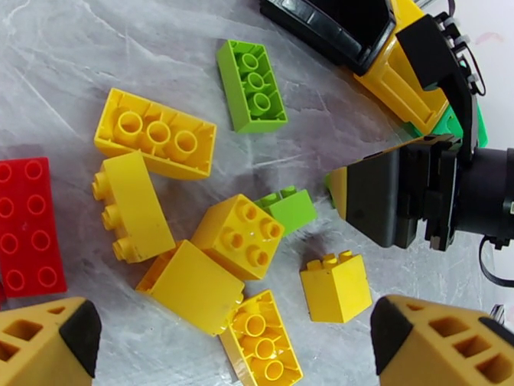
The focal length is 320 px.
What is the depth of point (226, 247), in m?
0.144
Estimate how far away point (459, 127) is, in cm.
39.1
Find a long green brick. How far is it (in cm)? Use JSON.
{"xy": [252, 86], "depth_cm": 21.1}
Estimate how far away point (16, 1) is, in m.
0.160
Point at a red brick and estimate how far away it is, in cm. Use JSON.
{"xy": [17, 223], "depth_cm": 11.5}
